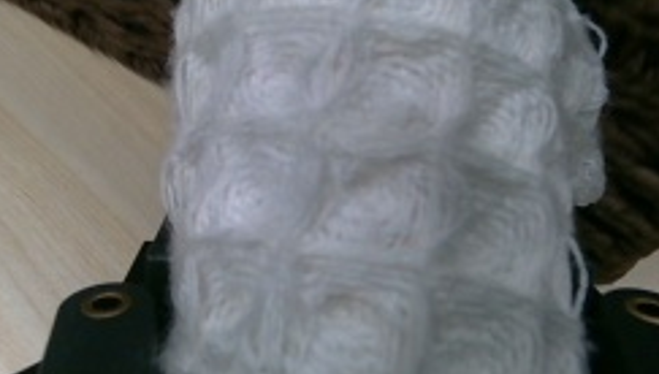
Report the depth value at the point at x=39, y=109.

0.149m

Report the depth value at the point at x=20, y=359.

0.125m

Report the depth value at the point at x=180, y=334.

0.066m

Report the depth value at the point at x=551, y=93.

0.072m

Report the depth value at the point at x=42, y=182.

0.141m

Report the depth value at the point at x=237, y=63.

0.068m

